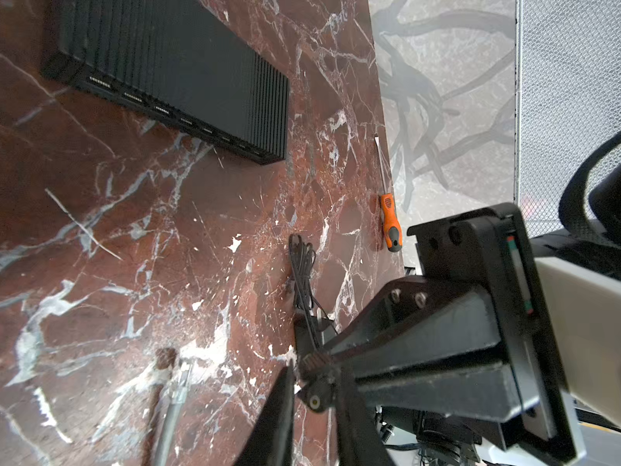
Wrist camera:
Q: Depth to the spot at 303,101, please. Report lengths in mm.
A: I'd estimate 284 millimeters.
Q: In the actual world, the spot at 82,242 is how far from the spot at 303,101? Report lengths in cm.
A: That's roughly 23.1 centimeters.
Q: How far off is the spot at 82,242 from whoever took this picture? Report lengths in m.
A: About 0.133 meters from the camera.
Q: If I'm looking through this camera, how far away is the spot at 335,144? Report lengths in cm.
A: The depth is 34.0 centimeters.
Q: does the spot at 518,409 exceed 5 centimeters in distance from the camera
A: Yes
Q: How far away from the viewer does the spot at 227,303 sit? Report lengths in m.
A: I'd estimate 0.203 meters.
